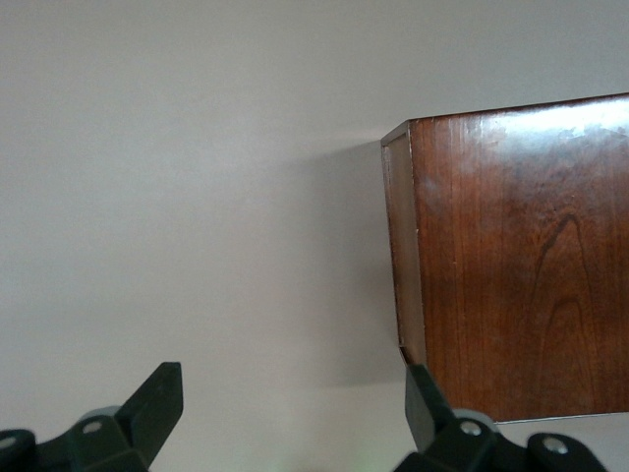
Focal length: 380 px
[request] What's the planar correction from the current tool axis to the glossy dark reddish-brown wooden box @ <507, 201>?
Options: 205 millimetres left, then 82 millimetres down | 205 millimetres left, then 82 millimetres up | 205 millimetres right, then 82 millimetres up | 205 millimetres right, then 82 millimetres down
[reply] 205 millimetres right, then 82 millimetres up
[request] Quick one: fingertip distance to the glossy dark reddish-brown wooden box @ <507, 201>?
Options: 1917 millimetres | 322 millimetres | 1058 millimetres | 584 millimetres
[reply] 322 millimetres
